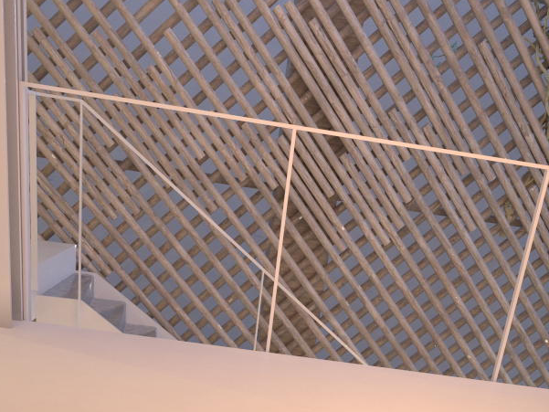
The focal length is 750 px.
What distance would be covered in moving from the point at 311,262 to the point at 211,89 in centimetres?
71

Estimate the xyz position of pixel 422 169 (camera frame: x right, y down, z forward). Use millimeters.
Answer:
(579, -129, 3217)

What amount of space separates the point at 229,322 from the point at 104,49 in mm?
1042

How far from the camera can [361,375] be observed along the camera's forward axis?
1710mm

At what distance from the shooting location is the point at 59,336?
170 cm

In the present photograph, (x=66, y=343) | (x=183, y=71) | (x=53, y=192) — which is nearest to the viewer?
(x=66, y=343)

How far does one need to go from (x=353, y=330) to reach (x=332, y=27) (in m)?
2.10

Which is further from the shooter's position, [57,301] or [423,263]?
[423,263]

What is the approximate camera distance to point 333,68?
3210 millimetres

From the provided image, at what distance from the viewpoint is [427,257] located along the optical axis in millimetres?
3248

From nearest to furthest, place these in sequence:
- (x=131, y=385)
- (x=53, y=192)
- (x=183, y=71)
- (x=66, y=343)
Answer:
1. (x=131, y=385)
2. (x=66, y=343)
3. (x=53, y=192)
4. (x=183, y=71)

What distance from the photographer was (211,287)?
3.15m

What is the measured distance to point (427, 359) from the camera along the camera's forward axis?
328 cm

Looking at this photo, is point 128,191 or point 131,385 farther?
point 128,191

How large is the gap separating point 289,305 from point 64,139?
3.39ft

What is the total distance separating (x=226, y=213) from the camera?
3.14 meters

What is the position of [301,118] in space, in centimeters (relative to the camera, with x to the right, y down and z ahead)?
(10, -30, 315)

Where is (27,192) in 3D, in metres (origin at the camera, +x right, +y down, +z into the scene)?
(-0.55, -0.02, 1.84)

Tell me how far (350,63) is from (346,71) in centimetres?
3

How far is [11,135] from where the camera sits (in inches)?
69.7

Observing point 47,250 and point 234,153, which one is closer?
point 47,250

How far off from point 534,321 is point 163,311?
2303mm

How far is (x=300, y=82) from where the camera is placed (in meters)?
3.23
